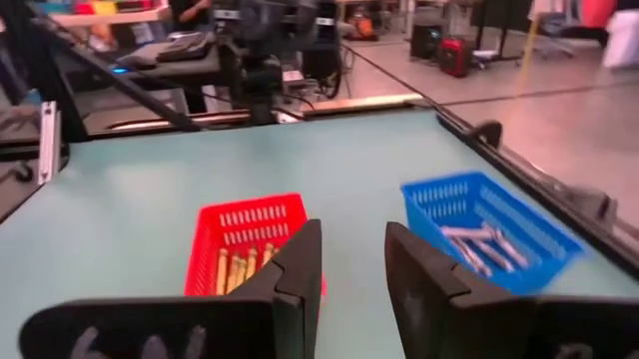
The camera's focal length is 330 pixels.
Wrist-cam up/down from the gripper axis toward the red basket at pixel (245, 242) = down
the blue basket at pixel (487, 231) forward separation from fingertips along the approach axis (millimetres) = 244
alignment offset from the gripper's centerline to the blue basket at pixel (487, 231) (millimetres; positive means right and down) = (184, 136)
